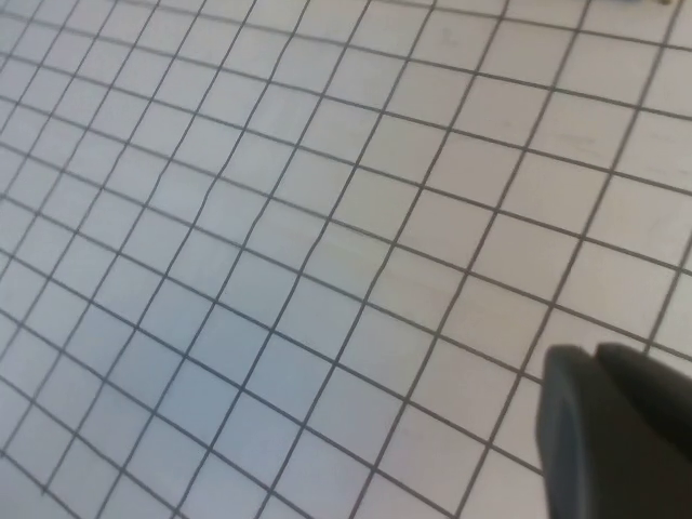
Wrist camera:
(1) The spot at <31, 451> is how far from the camera? Tell me briefly.
Solution: Around 45.4 centimeters.
(2) Please report the distance between the lens and the spot at <557, 23>. Tell me briefly.
Solution: Depth: 38.9 centimeters.
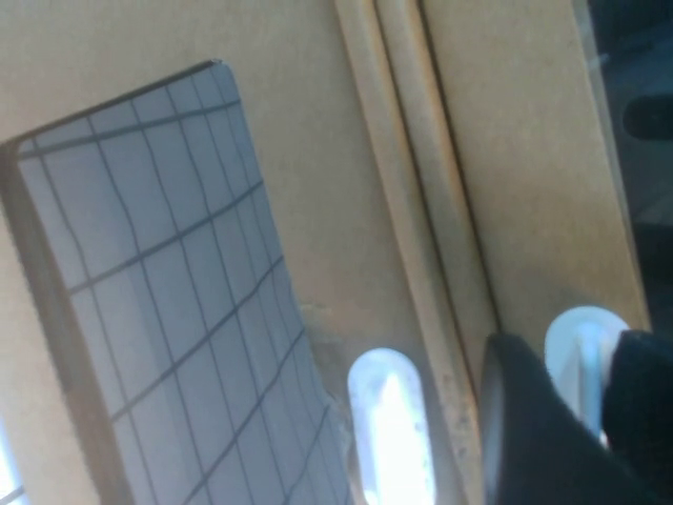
(3) The spot at <593, 115> is how far from the camera? Tell me briefly.
Solution: Around 11.4 centimeters.
(4) Please report the distance between the lens and the spot at <345, 203>. Tell me briefly.
Solution: Depth: 13.5 centimeters.
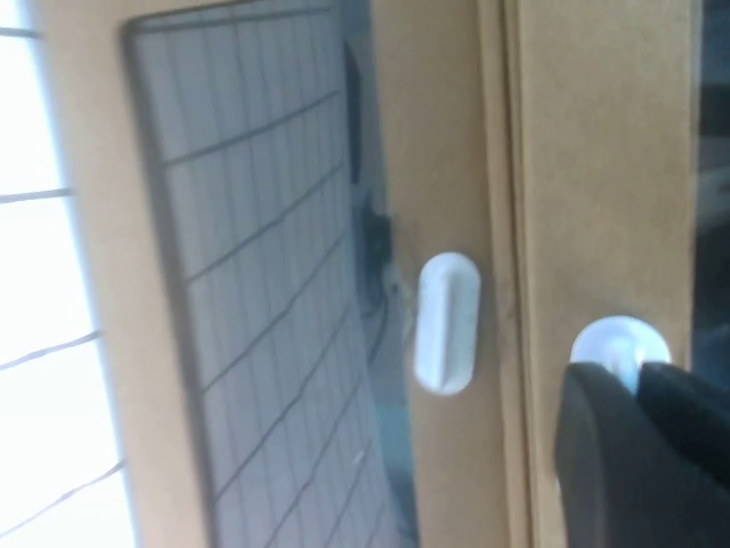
(5) The spot at <30, 410> is how far from the camera? Tell me briefly.
Solution: Around 22.9 centimeters.
